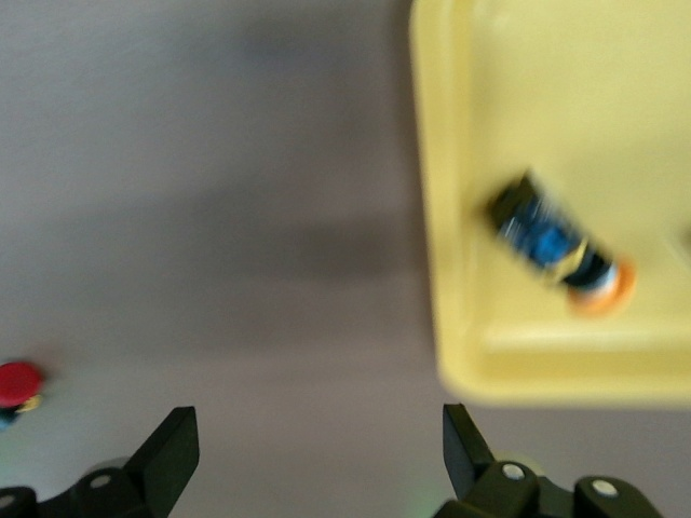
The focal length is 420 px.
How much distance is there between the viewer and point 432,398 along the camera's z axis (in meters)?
0.329

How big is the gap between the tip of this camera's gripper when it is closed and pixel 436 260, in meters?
0.104

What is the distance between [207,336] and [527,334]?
0.766ft

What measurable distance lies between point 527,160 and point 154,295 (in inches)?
10.33

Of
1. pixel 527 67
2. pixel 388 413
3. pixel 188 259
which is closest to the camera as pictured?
pixel 527 67

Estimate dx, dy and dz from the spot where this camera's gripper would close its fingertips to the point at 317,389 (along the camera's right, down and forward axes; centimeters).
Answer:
(-1.4, 4.5, 17.7)

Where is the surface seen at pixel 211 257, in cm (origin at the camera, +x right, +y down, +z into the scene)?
(-9.1, -0.2, 27.8)

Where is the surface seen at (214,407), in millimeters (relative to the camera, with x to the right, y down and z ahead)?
(-120, 132, 374)

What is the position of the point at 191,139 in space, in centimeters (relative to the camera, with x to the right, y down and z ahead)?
(-8.7, -6.8, 23.3)

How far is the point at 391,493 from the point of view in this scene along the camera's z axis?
0.420m

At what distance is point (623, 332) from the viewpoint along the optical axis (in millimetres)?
270

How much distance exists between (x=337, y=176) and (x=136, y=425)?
340 millimetres

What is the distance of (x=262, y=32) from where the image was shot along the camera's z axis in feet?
0.647

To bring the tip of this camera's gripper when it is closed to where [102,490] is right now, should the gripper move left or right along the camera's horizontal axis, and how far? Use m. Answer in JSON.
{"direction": "left", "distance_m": 0.048}

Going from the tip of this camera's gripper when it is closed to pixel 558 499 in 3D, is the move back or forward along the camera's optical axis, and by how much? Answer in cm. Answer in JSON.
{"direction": "back", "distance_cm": 6.4}

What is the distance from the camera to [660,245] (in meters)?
0.233

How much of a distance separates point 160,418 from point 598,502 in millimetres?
397

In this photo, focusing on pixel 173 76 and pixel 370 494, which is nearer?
pixel 173 76

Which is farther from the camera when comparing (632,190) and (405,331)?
(405,331)

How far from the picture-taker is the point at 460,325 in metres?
0.255

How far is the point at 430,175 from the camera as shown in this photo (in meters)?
0.198

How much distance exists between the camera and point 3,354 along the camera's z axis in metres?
0.370

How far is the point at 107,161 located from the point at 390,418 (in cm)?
28.1

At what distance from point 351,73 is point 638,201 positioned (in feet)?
0.543

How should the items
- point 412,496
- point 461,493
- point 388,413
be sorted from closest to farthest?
point 461,493
point 388,413
point 412,496

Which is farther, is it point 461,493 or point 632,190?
point 632,190

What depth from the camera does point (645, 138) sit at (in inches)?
7.98
